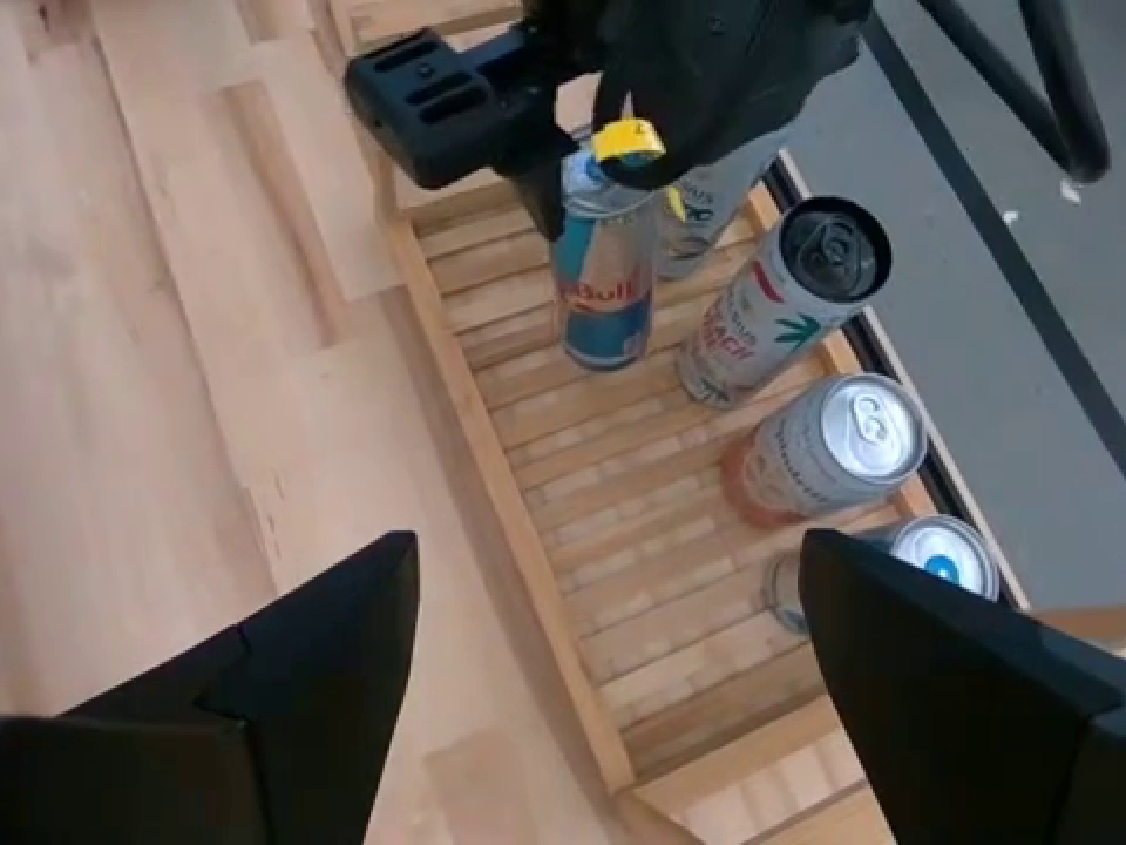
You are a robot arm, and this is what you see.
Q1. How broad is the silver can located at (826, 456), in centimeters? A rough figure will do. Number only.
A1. 6

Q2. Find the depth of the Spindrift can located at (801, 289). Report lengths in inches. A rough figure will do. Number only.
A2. 14

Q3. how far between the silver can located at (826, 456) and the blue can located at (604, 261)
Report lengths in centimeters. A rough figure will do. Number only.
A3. 14

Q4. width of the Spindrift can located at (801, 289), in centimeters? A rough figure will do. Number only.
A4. 5

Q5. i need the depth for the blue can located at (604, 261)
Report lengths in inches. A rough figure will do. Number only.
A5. 14

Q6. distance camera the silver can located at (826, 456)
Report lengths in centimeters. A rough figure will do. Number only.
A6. 36

